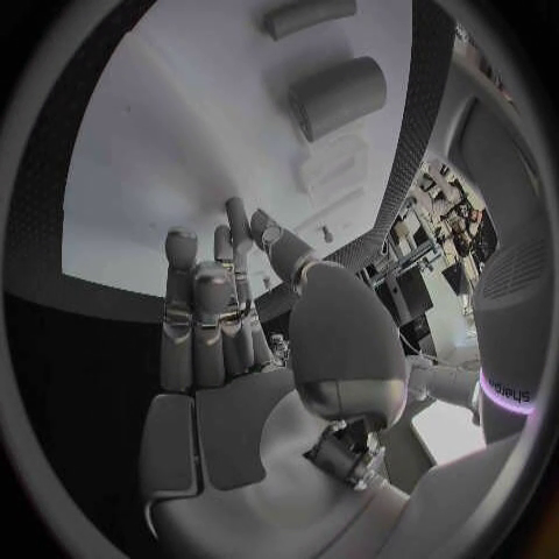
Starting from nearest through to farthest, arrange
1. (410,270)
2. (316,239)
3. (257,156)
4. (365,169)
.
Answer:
(257,156), (365,169), (316,239), (410,270)

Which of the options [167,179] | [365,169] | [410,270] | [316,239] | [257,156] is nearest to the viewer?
[167,179]

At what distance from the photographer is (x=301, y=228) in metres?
0.215

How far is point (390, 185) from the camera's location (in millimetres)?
205

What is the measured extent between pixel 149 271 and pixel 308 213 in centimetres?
21.2

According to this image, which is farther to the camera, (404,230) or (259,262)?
(404,230)

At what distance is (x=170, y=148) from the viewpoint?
0.072 metres

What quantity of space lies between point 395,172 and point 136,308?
48.0cm

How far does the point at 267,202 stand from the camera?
15.3cm

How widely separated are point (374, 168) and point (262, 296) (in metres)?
0.349

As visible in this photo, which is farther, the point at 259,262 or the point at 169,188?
the point at 259,262

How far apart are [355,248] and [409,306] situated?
0.973 meters

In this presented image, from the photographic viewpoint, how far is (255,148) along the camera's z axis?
0.335 ft

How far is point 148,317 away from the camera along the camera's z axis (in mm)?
263

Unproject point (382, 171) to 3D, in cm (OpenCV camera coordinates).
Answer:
(14.6, -11.7, 16.5)

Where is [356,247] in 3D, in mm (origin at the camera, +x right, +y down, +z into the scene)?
(223, -69, 390)

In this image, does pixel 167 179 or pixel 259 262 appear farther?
pixel 259 262

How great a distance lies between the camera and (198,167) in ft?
0.300

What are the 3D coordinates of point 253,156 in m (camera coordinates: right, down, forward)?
(-0.017, -0.076, 0.107)

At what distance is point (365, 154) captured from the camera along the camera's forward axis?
13.5 centimetres

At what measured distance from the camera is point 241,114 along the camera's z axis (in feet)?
0.260

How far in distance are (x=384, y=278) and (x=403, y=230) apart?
0.427 m

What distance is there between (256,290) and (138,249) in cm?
25.9
